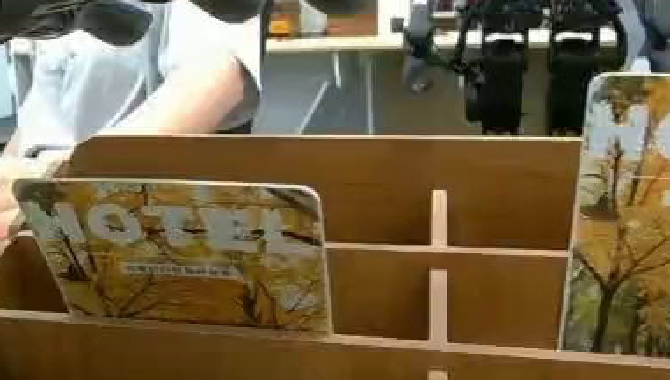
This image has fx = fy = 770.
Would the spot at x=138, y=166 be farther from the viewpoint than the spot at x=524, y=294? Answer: yes
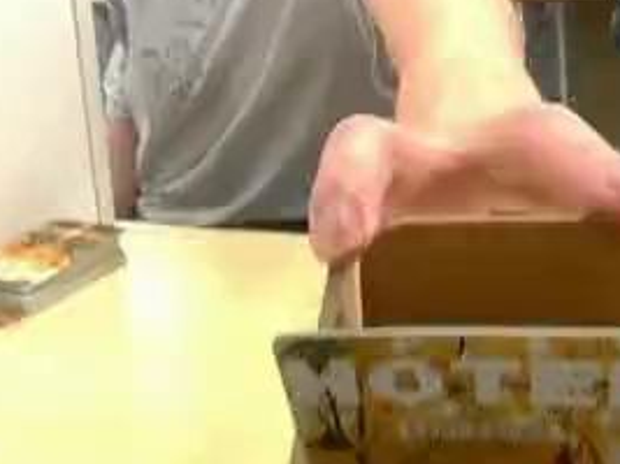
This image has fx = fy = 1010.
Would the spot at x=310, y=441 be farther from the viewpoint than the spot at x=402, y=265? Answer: no
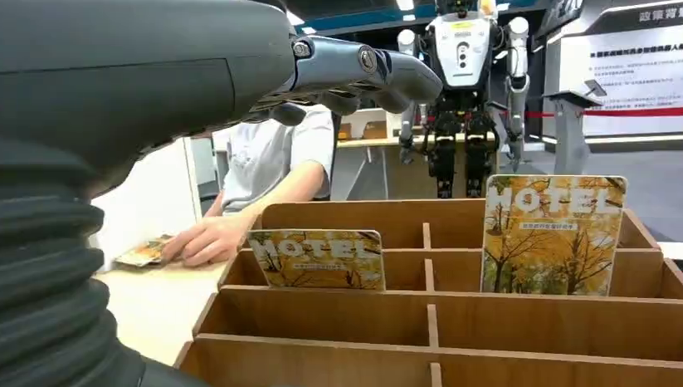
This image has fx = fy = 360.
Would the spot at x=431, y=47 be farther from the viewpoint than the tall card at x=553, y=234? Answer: yes
